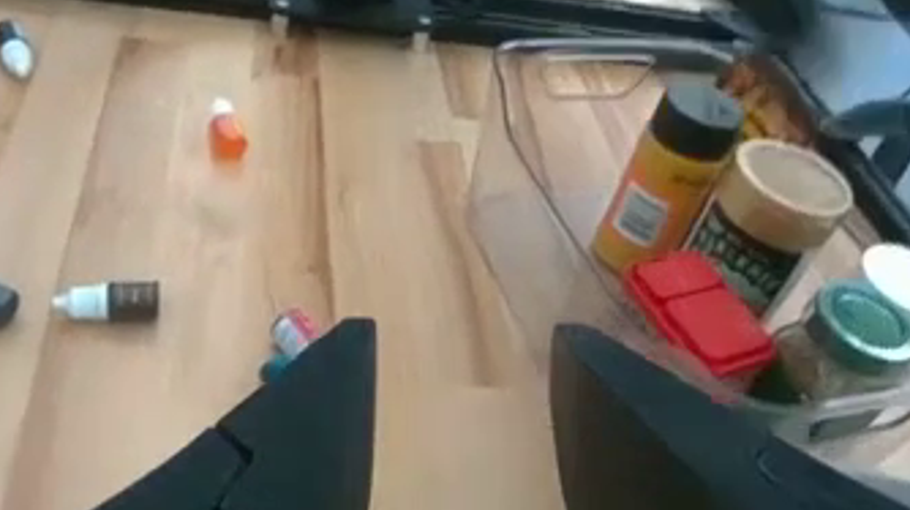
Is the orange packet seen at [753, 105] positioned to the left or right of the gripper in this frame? right
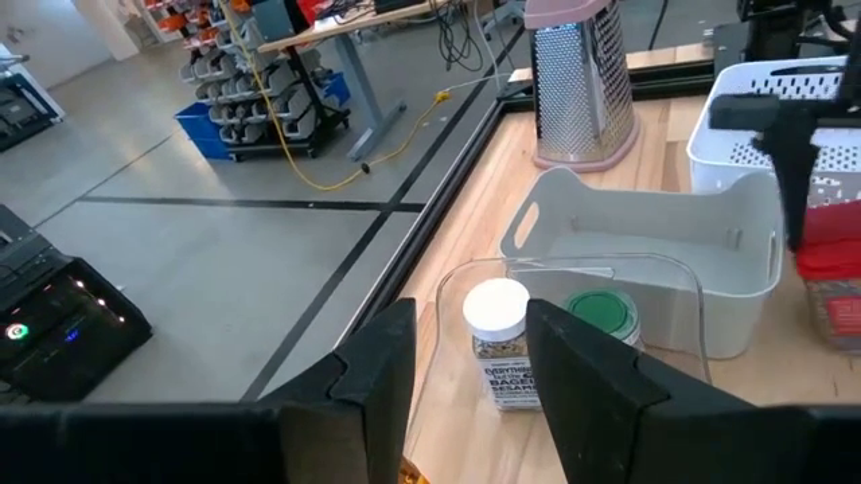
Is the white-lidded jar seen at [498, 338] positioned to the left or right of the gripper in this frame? right
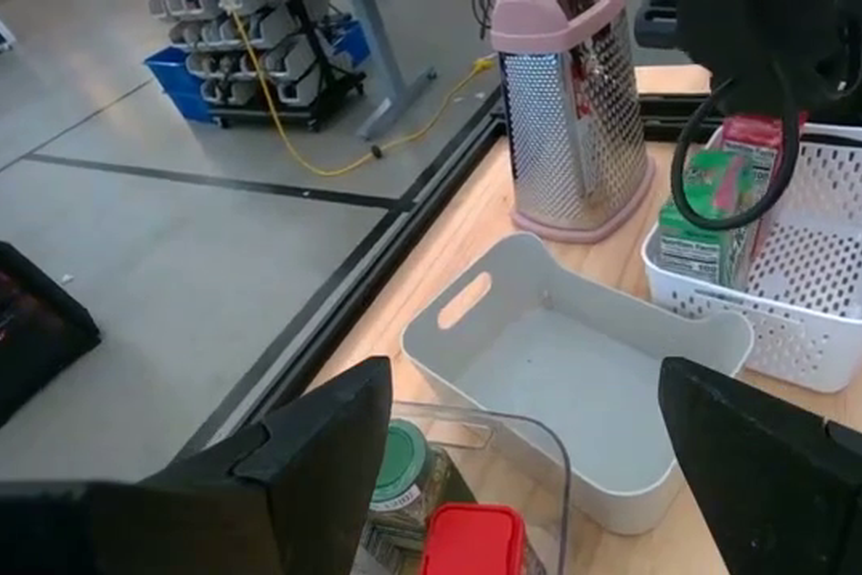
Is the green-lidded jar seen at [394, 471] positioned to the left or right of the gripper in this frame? left
